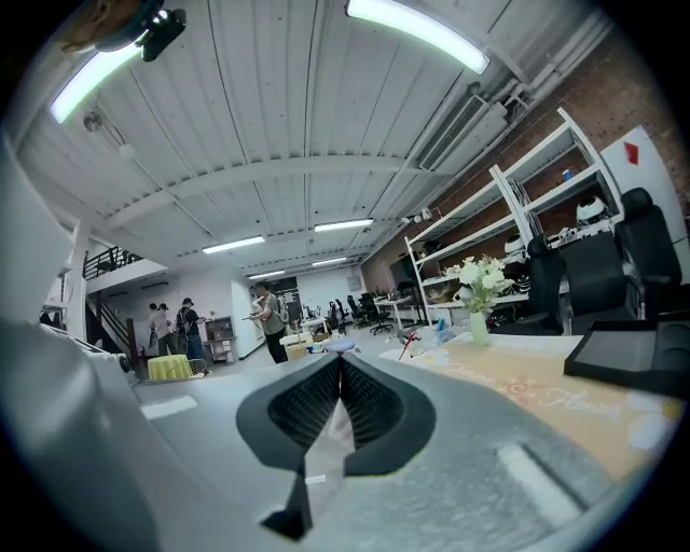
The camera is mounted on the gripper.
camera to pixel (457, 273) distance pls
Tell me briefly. The picture puts pixel (457, 273) at a depth of 2.08 m.
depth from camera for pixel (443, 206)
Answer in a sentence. The estimated depth of pixel (443, 206) from the camera is 2.68 m.
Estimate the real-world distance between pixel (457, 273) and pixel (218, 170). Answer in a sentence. A string stretched from pixel (457, 273) to pixel (218, 170) would measure 3.51 m.
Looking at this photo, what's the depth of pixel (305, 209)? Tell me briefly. Pixel (305, 209) sits 2.95 m from the camera.
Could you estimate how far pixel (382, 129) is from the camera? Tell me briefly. Pixel (382, 129) is at a depth of 1.58 m.
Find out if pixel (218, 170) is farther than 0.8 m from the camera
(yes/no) yes
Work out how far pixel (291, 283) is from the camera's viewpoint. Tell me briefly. The scene depth at pixel (291, 283) is 5.14 m.
